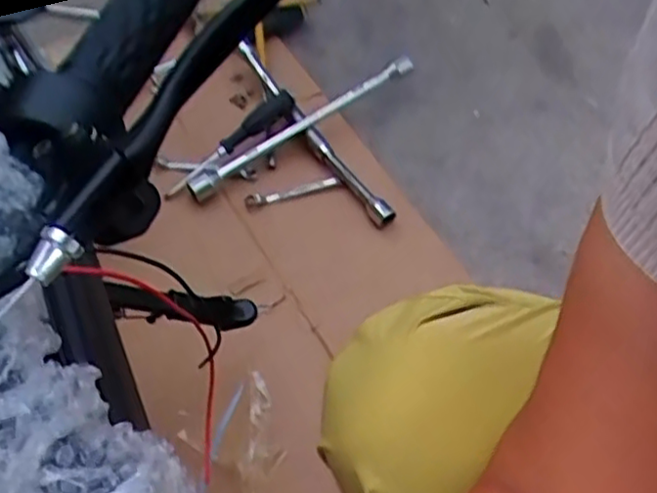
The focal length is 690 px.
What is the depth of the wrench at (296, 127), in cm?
91.8
